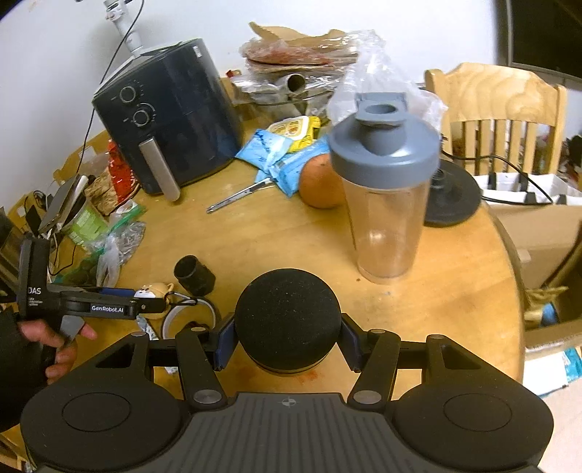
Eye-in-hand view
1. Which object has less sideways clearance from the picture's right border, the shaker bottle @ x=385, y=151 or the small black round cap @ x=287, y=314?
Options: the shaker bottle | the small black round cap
the shaker bottle
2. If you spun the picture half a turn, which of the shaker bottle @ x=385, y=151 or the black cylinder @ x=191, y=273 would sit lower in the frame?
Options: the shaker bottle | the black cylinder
the shaker bottle
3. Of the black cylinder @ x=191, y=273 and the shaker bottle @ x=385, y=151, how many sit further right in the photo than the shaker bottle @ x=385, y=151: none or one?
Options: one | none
none
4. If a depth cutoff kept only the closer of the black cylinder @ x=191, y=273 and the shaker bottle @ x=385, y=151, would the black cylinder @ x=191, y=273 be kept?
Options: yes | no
no
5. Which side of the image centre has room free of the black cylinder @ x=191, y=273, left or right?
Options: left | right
right
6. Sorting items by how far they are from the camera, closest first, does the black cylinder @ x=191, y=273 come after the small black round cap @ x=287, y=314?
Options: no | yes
yes
